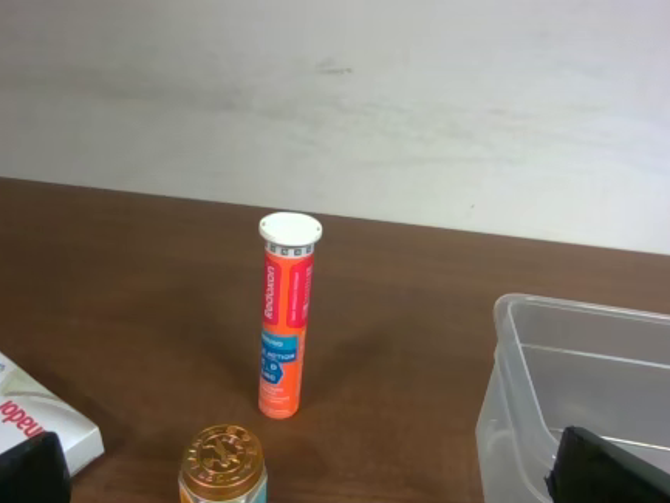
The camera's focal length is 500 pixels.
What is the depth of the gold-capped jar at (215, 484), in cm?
24.1
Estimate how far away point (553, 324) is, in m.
0.30
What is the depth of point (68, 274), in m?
0.47
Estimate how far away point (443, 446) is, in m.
0.33
